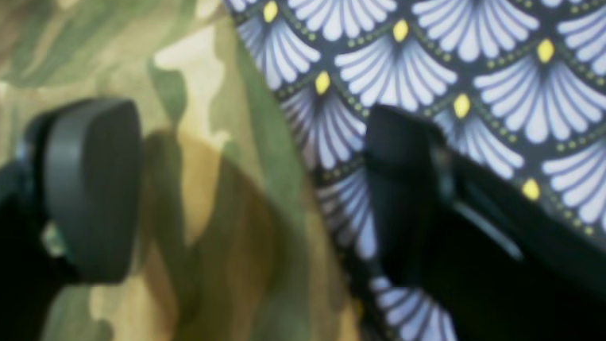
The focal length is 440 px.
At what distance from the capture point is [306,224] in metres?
0.114

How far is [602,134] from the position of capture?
12.3cm

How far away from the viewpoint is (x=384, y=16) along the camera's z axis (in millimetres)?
130

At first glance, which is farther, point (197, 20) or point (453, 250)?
point (197, 20)

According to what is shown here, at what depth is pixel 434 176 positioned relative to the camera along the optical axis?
0.253 ft

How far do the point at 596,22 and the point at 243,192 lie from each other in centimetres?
10.7

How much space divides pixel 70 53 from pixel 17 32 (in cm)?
2.2

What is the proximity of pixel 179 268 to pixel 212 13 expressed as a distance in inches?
2.94

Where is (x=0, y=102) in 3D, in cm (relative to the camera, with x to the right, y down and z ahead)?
(-9.7, -2.2, 12.9)

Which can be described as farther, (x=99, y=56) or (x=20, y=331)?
(x=99, y=56)

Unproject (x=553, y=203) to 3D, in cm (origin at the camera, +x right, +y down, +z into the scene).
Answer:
(6.3, 0.8, 12.0)

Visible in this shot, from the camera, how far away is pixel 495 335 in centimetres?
7.2

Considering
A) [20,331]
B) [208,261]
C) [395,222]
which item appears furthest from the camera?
[208,261]

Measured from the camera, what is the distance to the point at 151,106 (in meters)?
0.121

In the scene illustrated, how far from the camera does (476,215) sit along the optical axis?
0.073m

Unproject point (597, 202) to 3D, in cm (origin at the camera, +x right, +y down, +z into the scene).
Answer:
(7.4, 0.8, 11.9)

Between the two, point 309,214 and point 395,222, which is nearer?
point 395,222

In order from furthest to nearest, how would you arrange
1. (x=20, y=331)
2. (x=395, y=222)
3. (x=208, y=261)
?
(x=208, y=261), (x=395, y=222), (x=20, y=331)

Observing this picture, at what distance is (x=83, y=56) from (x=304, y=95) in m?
0.071

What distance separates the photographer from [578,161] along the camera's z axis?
121mm

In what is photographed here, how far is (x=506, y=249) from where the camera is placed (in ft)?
0.224

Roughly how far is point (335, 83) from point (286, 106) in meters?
0.016

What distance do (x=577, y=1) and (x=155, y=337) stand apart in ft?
0.483
